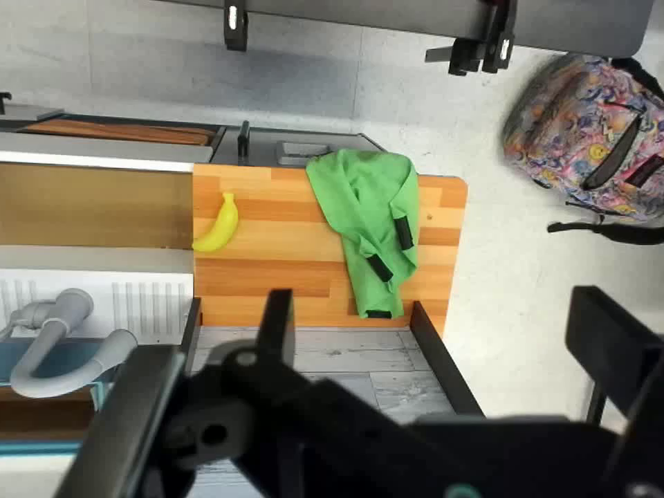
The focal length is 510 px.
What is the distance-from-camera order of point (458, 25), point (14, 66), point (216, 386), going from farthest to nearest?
point (14, 66), point (458, 25), point (216, 386)

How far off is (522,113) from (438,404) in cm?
83.3

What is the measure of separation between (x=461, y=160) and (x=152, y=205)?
77.9cm

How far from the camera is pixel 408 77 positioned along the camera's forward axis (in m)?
1.19

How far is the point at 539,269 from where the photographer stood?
4.552 feet

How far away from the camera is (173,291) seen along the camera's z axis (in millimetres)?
765

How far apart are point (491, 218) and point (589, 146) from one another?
0.32 m

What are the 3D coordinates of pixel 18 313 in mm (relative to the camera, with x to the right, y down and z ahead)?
(-437, 90, 724)

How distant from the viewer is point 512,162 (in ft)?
4.19

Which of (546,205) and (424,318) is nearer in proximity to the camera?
(424,318)

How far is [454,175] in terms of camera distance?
50.25 inches

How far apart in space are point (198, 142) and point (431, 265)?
44.2 cm

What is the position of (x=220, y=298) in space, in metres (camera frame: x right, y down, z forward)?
(-0.164, 0.073, 0.758)

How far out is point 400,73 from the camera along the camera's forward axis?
3.887 ft

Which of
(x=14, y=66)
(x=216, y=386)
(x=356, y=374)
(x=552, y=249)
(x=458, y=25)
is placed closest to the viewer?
(x=216, y=386)

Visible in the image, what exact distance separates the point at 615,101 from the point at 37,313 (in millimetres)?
1131

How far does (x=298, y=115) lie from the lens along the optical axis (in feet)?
3.93

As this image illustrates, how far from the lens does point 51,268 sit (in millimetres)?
748

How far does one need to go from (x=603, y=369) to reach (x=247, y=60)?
3.755 ft

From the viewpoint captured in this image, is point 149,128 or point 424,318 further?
point 149,128

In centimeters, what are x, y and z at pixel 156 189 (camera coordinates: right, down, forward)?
(-26.9, -9.1, 79.1)

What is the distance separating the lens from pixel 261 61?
115.2 cm

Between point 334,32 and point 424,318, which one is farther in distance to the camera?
point 334,32
